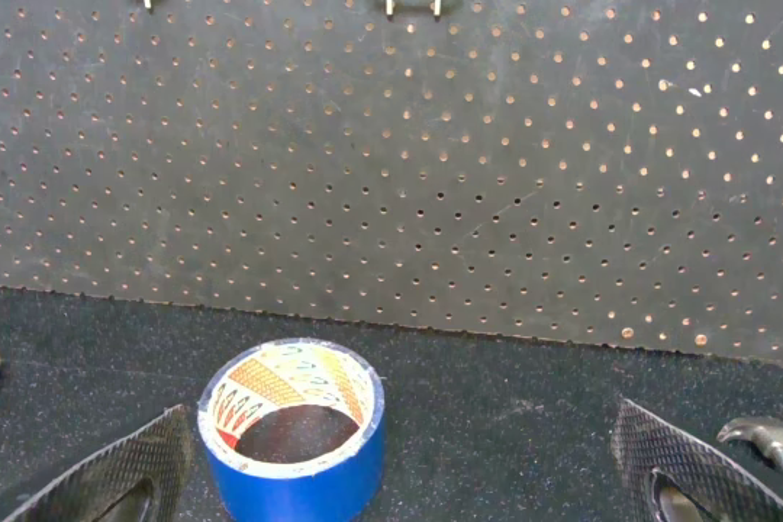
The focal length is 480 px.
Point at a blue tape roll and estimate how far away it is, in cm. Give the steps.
Location: (319, 490)
Opposite edges: (199, 430), (383, 430)
Size in the image = 383 − 199 = 184 px
True size ≈ 8.5 cm
Distance = focal length × true size ÷ size in the image = 480 × 8.5 ÷ 184 = 22.2 cm
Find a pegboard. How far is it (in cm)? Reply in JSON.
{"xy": [544, 168], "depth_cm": 30.3}
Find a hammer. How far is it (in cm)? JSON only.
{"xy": [779, 440], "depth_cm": 26.1}
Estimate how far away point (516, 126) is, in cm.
29.5
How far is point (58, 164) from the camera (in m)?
0.348
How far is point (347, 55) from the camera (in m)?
0.294
